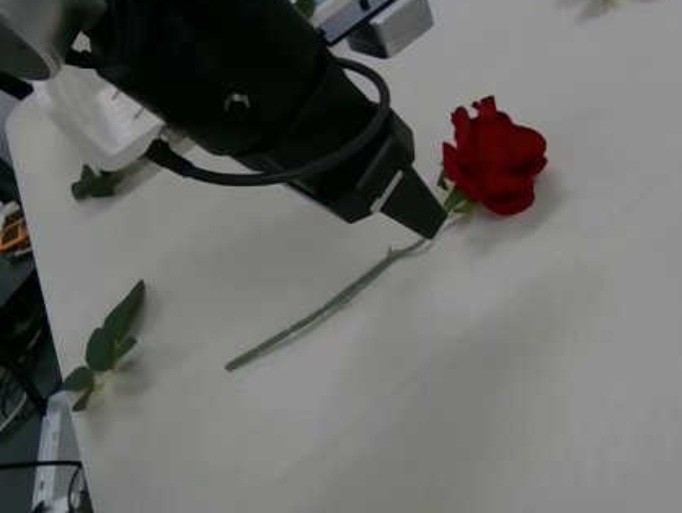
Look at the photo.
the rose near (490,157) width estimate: 0.078 m.
